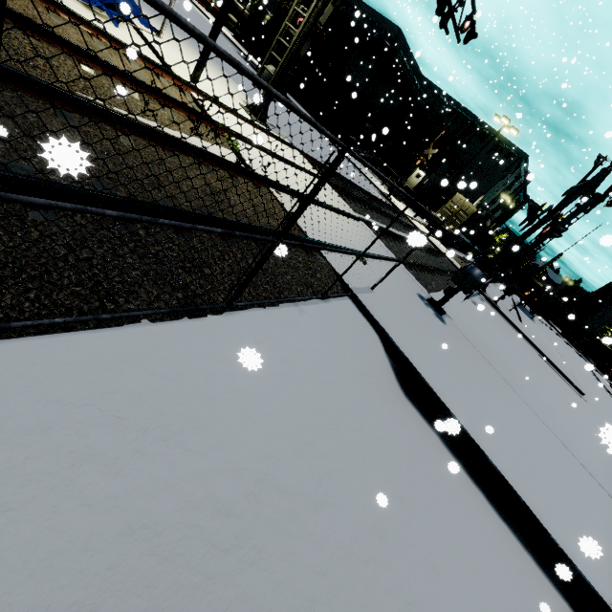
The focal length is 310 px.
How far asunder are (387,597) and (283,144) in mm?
12944

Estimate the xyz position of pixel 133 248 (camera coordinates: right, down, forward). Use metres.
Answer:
(-1.73, -0.58, 3.06)

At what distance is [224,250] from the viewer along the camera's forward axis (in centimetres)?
411

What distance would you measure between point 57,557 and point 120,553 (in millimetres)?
319

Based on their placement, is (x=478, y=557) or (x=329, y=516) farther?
(x=478, y=557)

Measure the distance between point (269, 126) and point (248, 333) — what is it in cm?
1172

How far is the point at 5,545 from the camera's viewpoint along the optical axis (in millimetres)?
1489

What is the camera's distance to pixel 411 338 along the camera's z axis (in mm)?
6344

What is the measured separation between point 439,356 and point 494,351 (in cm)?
732

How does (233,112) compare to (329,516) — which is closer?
(329,516)

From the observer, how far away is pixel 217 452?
241cm

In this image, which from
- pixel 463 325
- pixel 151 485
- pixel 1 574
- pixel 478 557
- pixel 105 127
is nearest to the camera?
pixel 1 574

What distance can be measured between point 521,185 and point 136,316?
7324 cm

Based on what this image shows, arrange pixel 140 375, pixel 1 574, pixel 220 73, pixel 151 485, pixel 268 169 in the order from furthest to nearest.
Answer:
1. pixel 220 73
2. pixel 268 169
3. pixel 140 375
4. pixel 151 485
5. pixel 1 574

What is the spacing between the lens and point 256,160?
8.08m

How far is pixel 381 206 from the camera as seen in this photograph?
2019 cm

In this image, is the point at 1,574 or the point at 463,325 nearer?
the point at 1,574

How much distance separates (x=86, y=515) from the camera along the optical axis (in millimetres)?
1757

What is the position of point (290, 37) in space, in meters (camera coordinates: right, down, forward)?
(-1.89, -32.16, 36.69)

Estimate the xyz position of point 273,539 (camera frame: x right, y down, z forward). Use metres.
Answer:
(-0.26, 1.84, 2.41)

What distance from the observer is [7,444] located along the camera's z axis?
5.44ft

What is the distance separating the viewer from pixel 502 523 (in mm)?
4770

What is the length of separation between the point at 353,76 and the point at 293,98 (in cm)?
688
